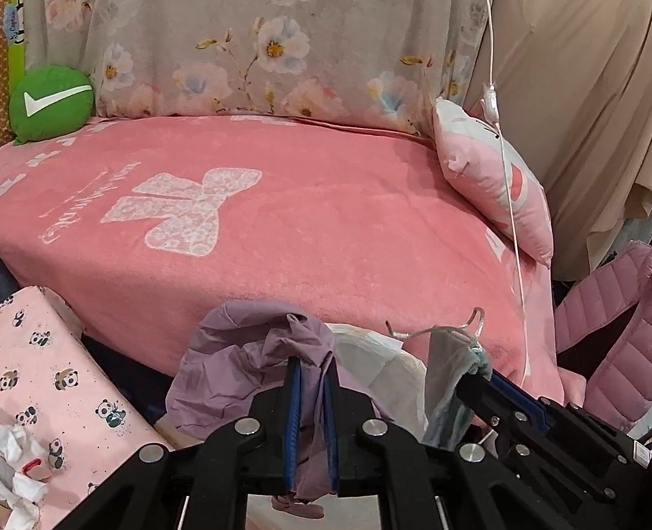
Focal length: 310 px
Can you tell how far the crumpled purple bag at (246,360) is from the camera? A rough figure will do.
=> 0.13 m.
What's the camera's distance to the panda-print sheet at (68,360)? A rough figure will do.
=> 0.26 m.
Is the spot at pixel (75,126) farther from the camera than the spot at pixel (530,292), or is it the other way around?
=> The spot at pixel (75,126).
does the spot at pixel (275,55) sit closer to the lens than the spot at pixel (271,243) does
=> No.
